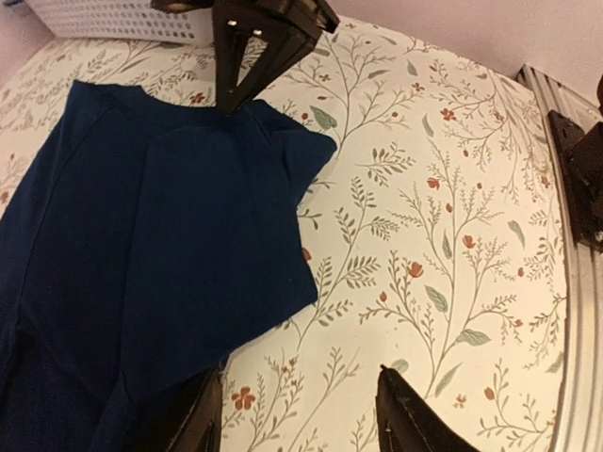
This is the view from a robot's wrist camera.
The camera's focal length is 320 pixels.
what depth is the spot at pixel (145, 424) at
Reply in plain English.
It's about 0.150 m away.
what is distance between the spot at pixel (406, 270) and the spot at pixel (59, 150)
Reply in plain English.
My estimate is 0.297 m.
If you measured straight from the spot at pixel (482, 311) to the spot at pixel (240, 42) with a ruler, what would you get? Reply in plain English.
I'd say 0.264 m.
Which is closest to the camera between the spot at pixel (59, 150) and the spot at pixel (220, 28)? Reply in plain English.
The spot at pixel (220, 28) is closer to the camera.
I need to know: is the spot at pixel (482, 311) over 0.4 m from the camera?
No.
How far into the scene is the spot at pixel (406, 270), counting from the camera? Reply in plain English.
Roughly 0.215 m from the viewpoint.
Is the gap between the camera and the spot at pixel (381, 226) smaller than 0.45 m?
Yes.
